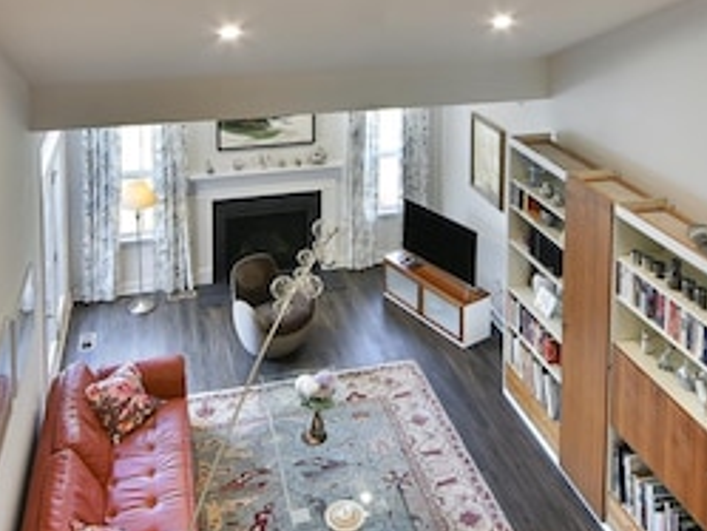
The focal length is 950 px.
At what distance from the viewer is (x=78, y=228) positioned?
9431 millimetres

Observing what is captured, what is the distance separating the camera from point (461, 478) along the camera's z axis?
6.29m

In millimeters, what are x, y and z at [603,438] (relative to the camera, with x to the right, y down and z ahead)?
(1486, 1027, 5670)

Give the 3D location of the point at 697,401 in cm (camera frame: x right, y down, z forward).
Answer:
(170, 67, 470)

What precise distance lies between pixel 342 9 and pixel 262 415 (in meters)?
3.80

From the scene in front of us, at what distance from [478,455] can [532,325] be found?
39.5 inches

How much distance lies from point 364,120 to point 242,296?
2.33 metres

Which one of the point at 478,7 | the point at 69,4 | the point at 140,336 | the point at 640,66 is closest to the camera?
the point at 69,4

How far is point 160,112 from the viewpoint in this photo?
5.81m

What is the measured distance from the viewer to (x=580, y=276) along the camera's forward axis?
5694mm

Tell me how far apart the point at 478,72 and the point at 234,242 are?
4.26 metres

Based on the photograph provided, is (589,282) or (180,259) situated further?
(180,259)

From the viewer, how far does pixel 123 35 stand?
4336mm

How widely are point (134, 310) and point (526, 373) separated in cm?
413

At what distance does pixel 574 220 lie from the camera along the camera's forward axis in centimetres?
568

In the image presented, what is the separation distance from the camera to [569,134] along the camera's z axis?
6.37m

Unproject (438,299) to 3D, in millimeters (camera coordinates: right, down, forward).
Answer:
(766, 302, 8548)

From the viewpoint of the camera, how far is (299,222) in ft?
33.0

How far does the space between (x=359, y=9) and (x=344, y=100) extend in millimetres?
1926

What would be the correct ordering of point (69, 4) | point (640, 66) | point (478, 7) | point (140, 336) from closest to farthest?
point (69, 4)
point (478, 7)
point (640, 66)
point (140, 336)

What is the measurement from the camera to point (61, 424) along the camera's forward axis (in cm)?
584

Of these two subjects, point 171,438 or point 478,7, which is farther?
point 171,438
